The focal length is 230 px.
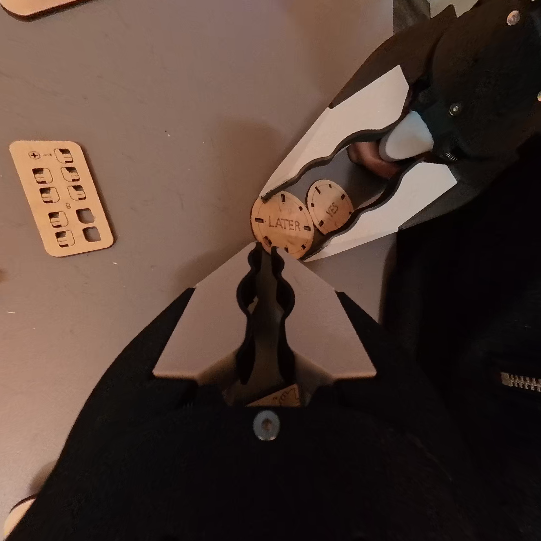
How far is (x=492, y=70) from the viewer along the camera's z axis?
11.6 cm

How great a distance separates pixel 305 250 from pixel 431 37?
0.131 metres

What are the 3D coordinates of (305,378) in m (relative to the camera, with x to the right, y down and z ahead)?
(0.011, 0.033, 0.071)

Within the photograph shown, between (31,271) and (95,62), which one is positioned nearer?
(31,271)

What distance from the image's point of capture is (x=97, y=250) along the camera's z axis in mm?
109

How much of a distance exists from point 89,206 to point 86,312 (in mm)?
50

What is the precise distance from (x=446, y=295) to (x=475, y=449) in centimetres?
9.7

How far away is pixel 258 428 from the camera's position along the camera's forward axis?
50 millimetres

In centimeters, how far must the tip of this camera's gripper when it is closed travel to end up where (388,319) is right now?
12.9

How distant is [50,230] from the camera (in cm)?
10.0

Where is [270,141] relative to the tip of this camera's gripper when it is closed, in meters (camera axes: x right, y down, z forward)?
(0.000, -0.084, 0.021)

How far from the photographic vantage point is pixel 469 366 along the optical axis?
0.493 ft

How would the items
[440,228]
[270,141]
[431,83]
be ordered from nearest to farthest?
1. [431,83]
2. [270,141]
3. [440,228]

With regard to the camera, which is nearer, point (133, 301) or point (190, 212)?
point (133, 301)

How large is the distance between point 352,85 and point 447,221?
0.143 meters

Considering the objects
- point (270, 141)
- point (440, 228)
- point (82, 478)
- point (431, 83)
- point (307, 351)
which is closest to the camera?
point (82, 478)

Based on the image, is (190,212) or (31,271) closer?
(31,271)

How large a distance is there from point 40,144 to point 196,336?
11.6cm

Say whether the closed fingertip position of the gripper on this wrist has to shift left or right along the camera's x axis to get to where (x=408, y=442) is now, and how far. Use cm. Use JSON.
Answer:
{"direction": "right", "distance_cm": 2.9}

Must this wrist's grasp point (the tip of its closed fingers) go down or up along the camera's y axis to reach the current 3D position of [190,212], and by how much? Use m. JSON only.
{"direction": "up", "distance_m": 0.020}

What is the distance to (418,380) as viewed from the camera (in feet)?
0.207

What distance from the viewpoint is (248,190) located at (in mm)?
157

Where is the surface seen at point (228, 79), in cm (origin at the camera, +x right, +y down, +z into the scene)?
(-3.1, -13.7, 16.3)

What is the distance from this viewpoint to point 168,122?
0.448 ft

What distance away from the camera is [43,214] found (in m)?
0.099

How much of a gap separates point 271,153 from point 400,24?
3059 mm

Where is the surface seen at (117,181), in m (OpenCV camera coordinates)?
(-0.080, -0.046, 0.118)
